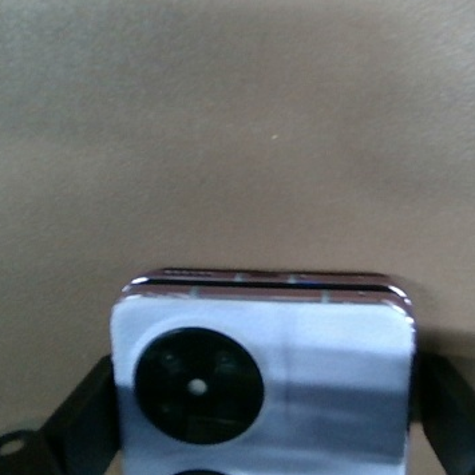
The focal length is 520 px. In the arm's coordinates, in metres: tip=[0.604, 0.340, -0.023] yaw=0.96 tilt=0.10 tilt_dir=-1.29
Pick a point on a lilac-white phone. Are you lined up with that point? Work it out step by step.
Lilac-white phone: pixel (285, 386)
Going straight down, the gripper lands at: (281, 361)
Offset right in the picture ≈ 0.005 m
Offset up in the picture ≈ 0.015 m, after correcting for the viewing angle (in raw pixels, the point is below the landing spot)
Picture right, in the arm's axes = (cos(yaw), sin(yaw)) = (cos(0.96), sin(0.96)) = (0.574, 0.819)
Picture up, in the arm's axes = (-sin(yaw), cos(yaw)) = (-0.819, 0.574)
Move = offset right · picture right + offset up · picture up = 0.005 · (0.574, 0.819) + 0.015 · (-0.819, 0.574) = (-0.009, 0.013) m
Goal = tip + move = (0.604, 0.340) + (-0.009, 0.013) = (0.595, 0.353) m
Distance to move = √((-0.009)² + 0.013²) = 0.016 m
Lined up (within 0.02 m)? 0.016 < 0.02, so yes
